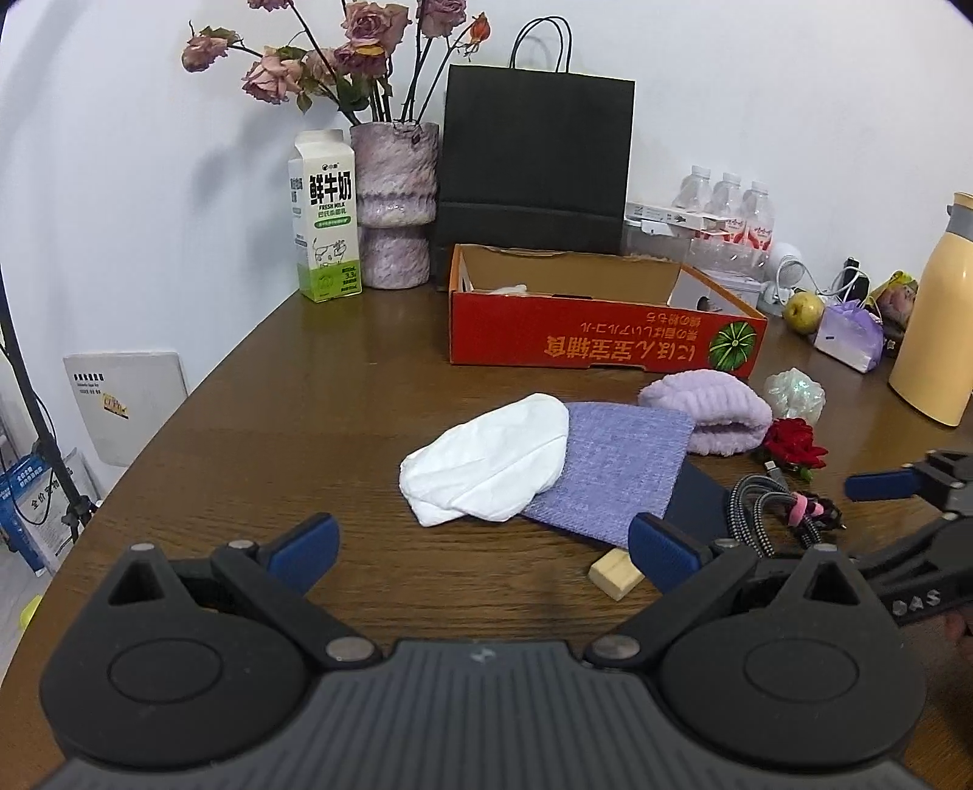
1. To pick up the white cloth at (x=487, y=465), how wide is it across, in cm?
about 10.3 centimeters
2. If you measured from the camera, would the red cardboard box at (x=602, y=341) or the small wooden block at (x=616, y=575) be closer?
the small wooden block
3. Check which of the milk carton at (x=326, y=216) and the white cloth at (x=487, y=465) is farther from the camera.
the milk carton
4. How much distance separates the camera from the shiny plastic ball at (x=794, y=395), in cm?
about 32.4 centimeters
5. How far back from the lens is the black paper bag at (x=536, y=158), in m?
about 0.541 meters
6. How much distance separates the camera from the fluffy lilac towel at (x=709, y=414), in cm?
about 29.4 centimeters
